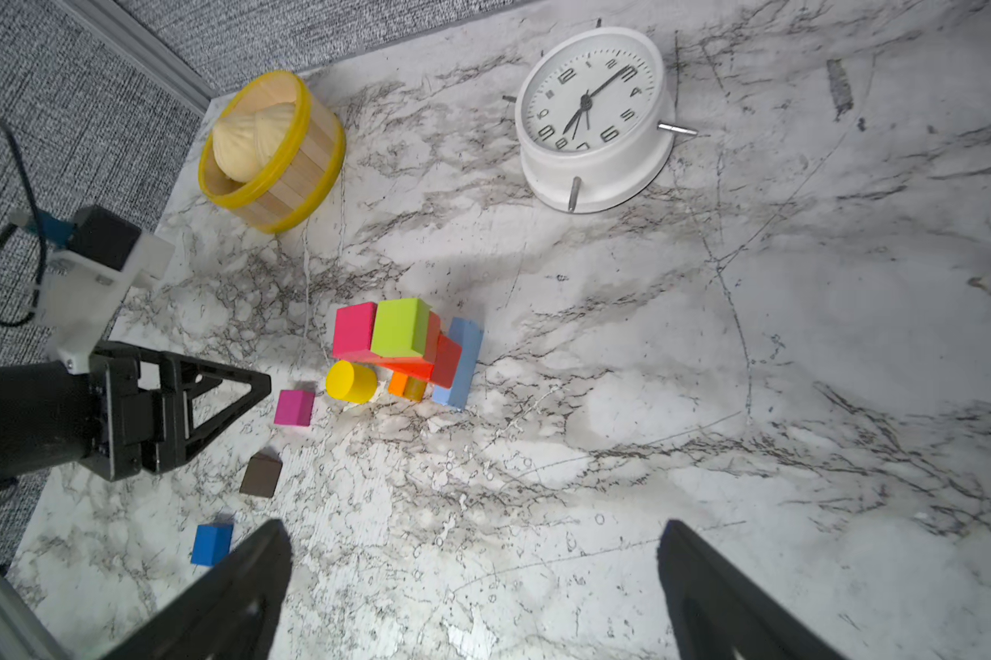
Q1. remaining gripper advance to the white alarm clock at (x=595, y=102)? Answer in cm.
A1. 24.2 centimetres

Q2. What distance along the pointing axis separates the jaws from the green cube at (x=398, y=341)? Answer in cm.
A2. 13.3 centimetres

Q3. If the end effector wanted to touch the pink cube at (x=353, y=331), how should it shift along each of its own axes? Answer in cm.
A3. Left 7.4 centimetres; down 2.1 centimetres; forward 14.9 centimetres

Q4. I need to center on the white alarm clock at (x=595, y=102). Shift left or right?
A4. Right

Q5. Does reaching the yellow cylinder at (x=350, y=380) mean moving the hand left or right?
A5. Left

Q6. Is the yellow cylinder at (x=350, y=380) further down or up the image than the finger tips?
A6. Up

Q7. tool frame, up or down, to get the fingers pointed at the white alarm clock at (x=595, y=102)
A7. Up

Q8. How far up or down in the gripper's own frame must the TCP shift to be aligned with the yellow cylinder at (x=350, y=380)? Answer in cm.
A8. Down 8.5 centimetres

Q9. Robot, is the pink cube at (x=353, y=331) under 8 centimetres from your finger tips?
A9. No

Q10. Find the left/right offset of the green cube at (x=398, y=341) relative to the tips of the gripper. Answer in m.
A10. Left 0.043 metres

